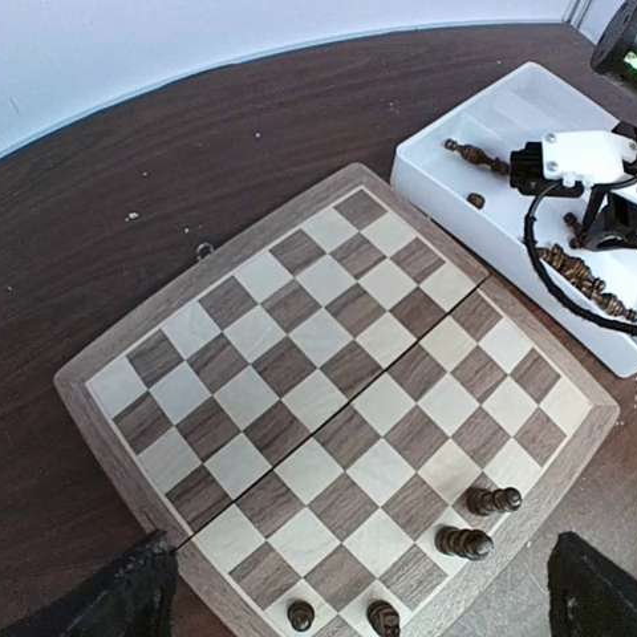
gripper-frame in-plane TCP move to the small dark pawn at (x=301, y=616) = 32 millimeters to the left, then 132 millimeters down
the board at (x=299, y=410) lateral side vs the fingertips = left
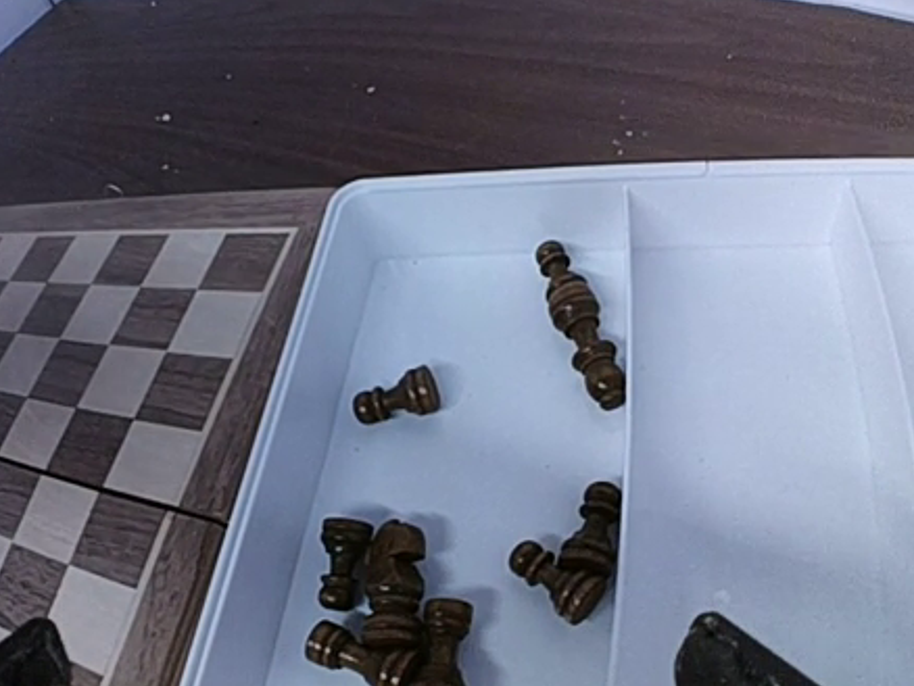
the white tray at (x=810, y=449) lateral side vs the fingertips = right
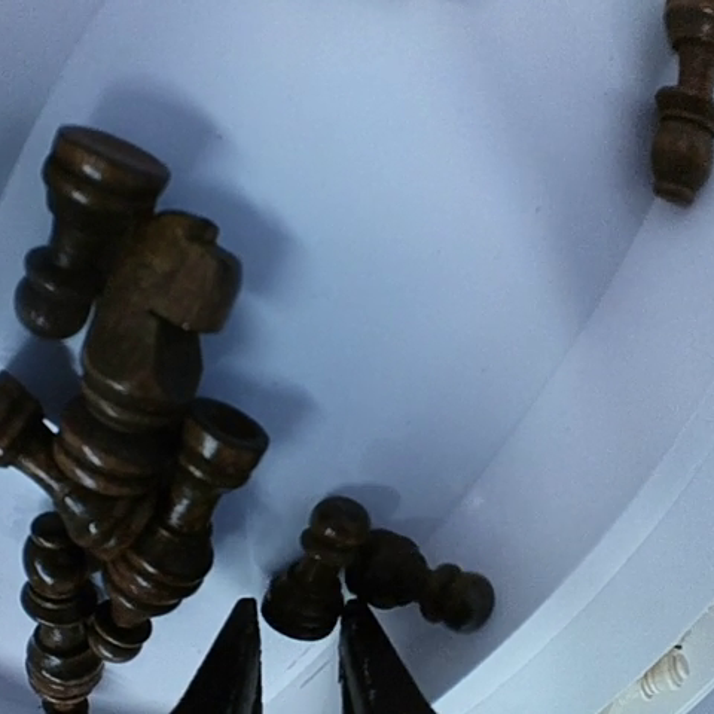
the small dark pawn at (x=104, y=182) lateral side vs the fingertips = left
